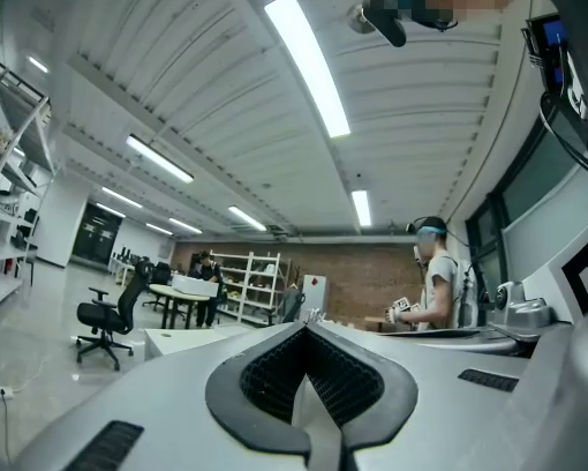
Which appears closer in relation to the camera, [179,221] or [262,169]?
[262,169]

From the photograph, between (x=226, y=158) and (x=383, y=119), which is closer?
(x=383, y=119)

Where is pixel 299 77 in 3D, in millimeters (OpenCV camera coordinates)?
(29, -1329, 1179)

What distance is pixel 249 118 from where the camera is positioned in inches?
71.29

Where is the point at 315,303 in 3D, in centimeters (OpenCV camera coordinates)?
(47.1, 151.6, 373.3)

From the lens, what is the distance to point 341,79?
48.13 inches

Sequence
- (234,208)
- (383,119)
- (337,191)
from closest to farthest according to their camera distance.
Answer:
(383,119), (337,191), (234,208)

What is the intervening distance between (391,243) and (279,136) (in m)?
3.494

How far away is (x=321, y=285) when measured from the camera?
12.510 ft

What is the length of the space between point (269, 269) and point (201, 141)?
3.446 meters

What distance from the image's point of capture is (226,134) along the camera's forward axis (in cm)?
208.8

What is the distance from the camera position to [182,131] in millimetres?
2046

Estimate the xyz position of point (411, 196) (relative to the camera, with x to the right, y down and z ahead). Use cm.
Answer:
(202.9, -68.2, 264.4)

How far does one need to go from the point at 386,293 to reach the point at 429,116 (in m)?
3.585

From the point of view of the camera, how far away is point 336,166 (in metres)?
2.126

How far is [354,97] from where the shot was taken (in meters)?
1.370

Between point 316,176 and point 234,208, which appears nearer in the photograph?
point 316,176

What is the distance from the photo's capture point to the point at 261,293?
16.225 feet

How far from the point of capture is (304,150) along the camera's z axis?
220.4 centimetres

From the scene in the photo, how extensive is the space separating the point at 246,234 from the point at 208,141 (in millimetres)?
3590

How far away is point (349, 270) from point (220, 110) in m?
4.109

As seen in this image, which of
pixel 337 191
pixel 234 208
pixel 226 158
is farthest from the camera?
pixel 234 208

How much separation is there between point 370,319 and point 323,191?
105.42 inches
